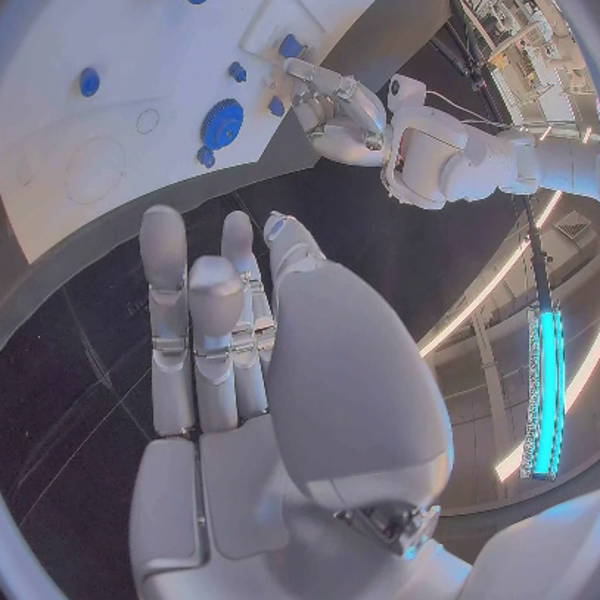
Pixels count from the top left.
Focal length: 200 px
> How far away does point (438, 280) sit from the point where this was shot? Roughly is fine.
40 in
> How far away does point (475, 246) sit from the point where this was shot? Roughly is fine.
36 in
> How far away does point (134, 301) sit from the point where this was shot? Roughly is fine.
23 in
> How far away does point (454, 381) sit from the point where this was shot? Roughly is fine.
89 in
